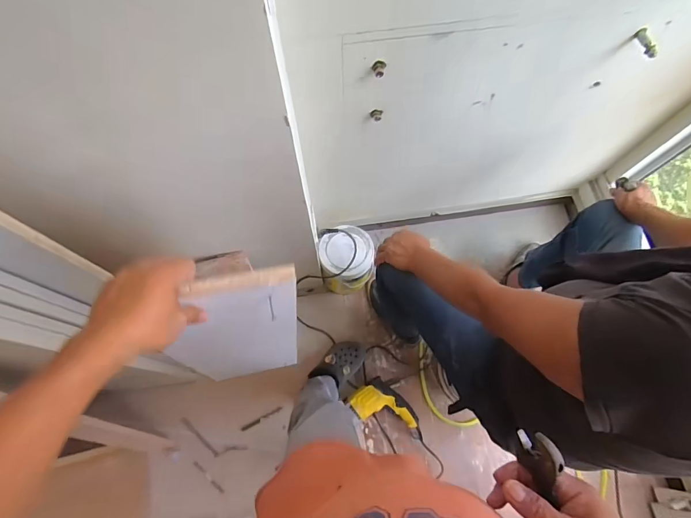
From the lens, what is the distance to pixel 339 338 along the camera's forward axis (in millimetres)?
1275

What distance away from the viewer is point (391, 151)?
0.977 metres

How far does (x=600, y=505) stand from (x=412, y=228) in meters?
1.181

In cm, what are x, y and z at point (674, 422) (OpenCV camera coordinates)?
(31.4, 15.6, 35.9)

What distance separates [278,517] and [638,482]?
49.08 inches

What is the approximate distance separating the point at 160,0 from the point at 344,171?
562mm

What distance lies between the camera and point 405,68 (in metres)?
0.737

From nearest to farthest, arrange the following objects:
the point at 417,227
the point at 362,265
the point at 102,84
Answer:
the point at 102,84
the point at 362,265
the point at 417,227

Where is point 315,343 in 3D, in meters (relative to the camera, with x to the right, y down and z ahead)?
(-0.099, 0.282, 1.257)

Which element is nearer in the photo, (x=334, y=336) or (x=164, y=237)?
(x=164, y=237)

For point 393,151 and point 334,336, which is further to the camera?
point 334,336

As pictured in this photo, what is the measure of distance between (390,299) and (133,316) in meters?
0.647

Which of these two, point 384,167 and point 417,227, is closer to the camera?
point 384,167

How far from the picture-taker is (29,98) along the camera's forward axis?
2.271 ft

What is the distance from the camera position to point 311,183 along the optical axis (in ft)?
3.582

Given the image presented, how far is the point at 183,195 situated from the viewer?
3.472ft

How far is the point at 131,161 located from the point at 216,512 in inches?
41.69

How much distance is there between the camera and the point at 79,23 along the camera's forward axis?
0.728 metres

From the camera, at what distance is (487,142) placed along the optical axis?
0.991 m

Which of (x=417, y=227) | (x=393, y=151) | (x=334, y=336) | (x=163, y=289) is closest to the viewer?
(x=163, y=289)

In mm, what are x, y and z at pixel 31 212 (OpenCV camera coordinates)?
(-635, -95, 760)

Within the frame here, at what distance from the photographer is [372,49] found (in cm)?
65.6

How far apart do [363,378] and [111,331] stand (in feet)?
3.283
